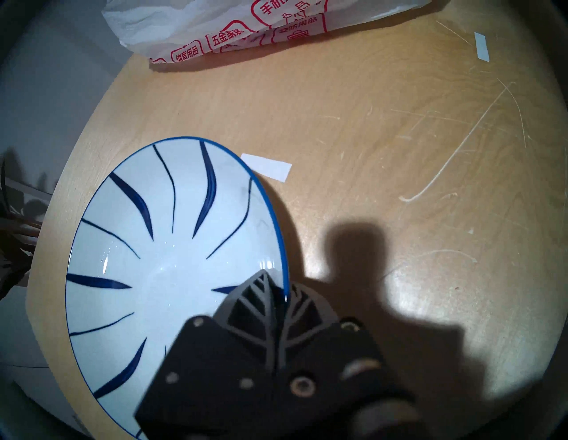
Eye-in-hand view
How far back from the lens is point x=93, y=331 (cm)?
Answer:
13.9 centimetres.
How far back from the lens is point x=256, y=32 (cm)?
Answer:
17.4 centimetres.
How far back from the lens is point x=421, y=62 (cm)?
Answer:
13.9 centimetres.
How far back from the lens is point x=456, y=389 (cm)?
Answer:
8.7 centimetres.
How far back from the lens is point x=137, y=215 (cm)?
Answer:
15.8 centimetres.
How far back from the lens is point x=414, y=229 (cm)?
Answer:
11.6 centimetres.
